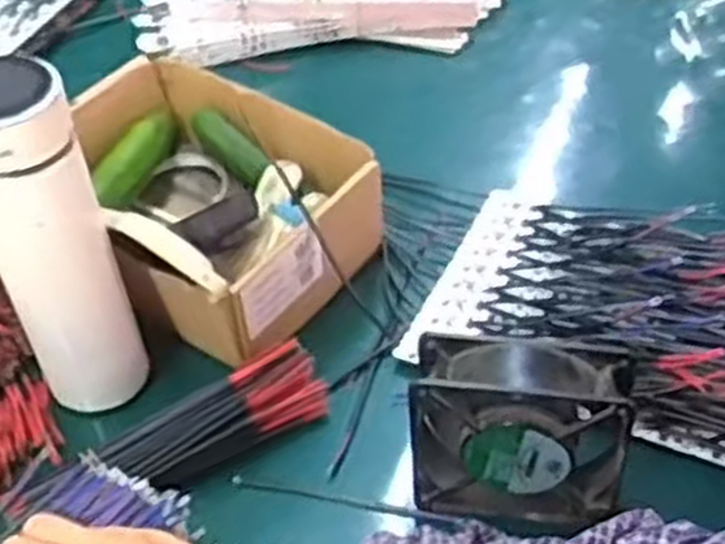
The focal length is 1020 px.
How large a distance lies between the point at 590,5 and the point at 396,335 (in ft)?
1.736

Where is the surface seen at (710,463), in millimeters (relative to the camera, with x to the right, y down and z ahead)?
(218, 120, 615)

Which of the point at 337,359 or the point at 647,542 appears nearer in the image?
the point at 647,542

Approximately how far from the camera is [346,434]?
0.646m

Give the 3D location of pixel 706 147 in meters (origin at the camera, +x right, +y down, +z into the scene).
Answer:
(0.313, -0.112, 0.918)

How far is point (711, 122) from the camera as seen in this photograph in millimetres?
933

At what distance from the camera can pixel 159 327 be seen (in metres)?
0.705

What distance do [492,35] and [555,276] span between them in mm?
363

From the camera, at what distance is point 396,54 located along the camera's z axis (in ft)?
3.233

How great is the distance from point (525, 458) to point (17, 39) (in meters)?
0.617

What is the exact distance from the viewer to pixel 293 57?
99.5cm

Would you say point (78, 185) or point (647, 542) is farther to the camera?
point (78, 185)

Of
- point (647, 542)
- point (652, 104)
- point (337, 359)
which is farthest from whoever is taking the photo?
point (652, 104)

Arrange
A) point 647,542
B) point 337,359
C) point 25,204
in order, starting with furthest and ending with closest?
1. point 337,359
2. point 25,204
3. point 647,542

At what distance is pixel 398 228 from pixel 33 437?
0.965 feet

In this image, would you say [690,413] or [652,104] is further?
[652,104]

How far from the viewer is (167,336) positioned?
70.8cm

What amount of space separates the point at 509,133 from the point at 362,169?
0.288m

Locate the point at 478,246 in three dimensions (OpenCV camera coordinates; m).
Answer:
(0.088, -0.018, 0.765)

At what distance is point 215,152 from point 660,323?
0.351 m

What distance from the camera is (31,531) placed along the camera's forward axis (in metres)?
0.476

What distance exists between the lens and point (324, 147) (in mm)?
732

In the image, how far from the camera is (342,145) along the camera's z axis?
72.5cm
